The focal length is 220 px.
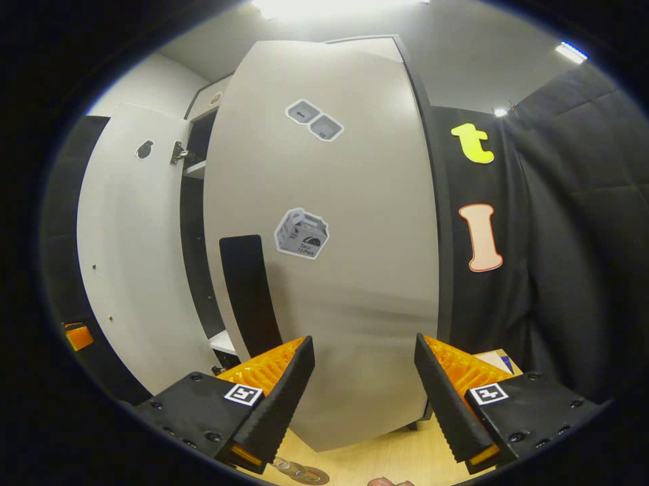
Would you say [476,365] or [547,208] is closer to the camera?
[476,365]

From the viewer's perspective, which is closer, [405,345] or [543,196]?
[405,345]

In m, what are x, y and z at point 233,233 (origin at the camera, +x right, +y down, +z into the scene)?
(-0.128, -0.016, 0.282)

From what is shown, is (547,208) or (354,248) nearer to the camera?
(354,248)

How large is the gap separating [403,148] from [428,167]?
1.64 inches

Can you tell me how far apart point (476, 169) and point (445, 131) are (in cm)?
26.6

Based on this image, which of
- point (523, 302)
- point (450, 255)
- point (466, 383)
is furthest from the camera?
point (523, 302)

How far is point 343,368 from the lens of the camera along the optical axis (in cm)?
27.8

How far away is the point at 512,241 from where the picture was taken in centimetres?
67.6

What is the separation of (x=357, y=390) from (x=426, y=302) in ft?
0.70

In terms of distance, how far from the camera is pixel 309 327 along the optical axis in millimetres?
278

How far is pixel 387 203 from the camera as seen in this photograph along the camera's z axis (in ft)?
0.81

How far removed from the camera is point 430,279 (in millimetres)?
246

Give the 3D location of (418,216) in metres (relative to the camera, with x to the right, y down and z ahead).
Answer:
(0.114, -0.038, 0.242)

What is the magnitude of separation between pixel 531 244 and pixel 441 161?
0.83 m

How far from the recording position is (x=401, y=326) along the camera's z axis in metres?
0.26

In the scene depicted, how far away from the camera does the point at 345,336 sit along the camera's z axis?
0.890 ft

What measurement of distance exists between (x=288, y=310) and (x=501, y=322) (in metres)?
0.97

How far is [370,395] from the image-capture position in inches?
10.88

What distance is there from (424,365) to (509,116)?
1.33m

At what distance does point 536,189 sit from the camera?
558mm

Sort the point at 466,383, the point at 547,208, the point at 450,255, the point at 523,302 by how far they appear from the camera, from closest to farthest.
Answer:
the point at 466,383, the point at 450,255, the point at 547,208, the point at 523,302

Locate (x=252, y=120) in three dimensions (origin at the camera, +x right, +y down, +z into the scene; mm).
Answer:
(-121, -211, 268)
